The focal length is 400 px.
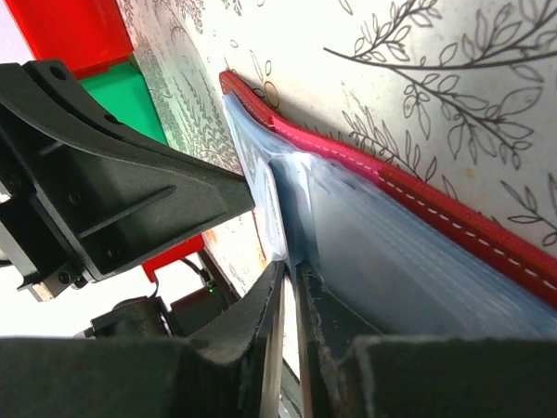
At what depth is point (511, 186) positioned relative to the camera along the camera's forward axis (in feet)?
0.204

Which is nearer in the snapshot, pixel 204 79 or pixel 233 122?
pixel 233 122

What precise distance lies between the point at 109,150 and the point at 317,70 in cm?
10.8

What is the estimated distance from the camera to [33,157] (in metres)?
0.172

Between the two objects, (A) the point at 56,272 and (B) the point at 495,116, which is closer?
(B) the point at 495,116

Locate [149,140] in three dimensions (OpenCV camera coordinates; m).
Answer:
(-0.060, -0.032, 0.191)

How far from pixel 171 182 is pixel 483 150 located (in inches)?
5.54

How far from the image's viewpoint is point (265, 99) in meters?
0.139

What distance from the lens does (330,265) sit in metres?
0.113

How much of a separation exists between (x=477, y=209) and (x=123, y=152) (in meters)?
0.146

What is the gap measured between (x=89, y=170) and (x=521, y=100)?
0.173 meters

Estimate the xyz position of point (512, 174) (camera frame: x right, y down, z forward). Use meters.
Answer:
(0.037, -0.005, 0.061)

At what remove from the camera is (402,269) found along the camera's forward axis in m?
0.082

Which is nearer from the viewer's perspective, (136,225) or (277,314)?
(277,314)

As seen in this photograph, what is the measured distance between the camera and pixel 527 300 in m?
0.063

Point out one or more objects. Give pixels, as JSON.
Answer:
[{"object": "clear sleeve", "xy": [415, 269]}]

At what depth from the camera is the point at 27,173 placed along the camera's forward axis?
171 millimetres

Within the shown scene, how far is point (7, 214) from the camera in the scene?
0.174 m
